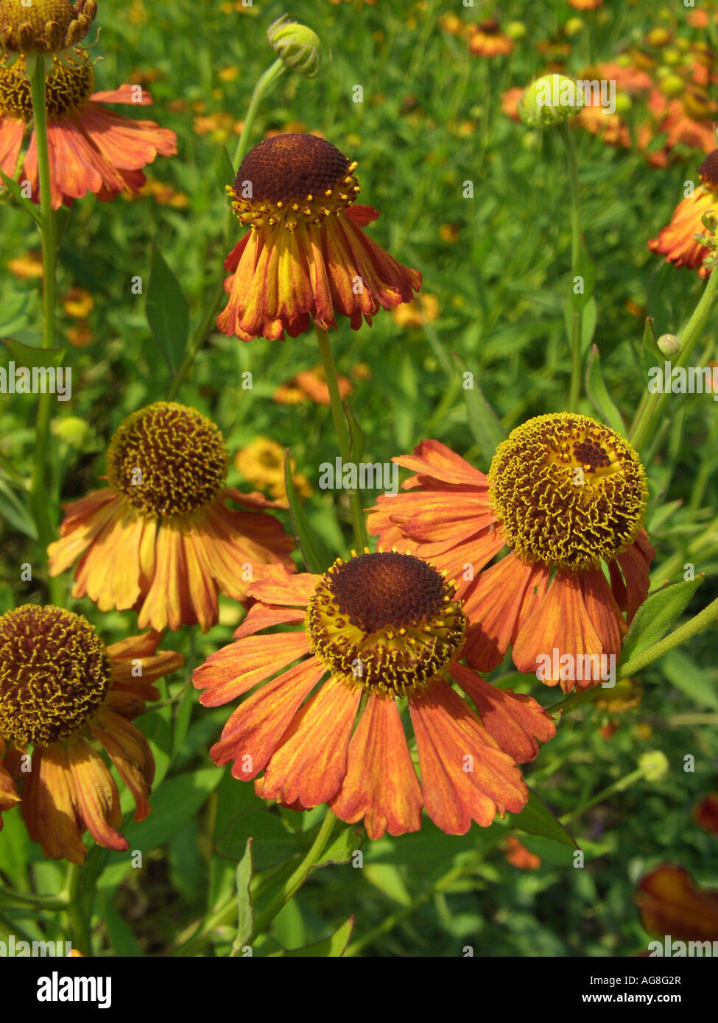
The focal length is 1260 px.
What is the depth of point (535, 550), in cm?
18.7
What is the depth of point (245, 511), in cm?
24.2
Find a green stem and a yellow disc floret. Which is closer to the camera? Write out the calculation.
Green stem: at (47, 318), depth ≈ 21.2 cm
Yellow disc floret: at (566, 492), depth ≈ 18.4 cm
Compare the depths: 18.4 < 21.2
Closer to the camera: yellow disc floret
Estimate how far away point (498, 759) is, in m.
0.170
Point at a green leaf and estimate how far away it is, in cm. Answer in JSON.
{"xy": [167, 310], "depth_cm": 23.0}
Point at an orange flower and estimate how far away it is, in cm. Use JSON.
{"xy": [369, 678], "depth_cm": 17.3}
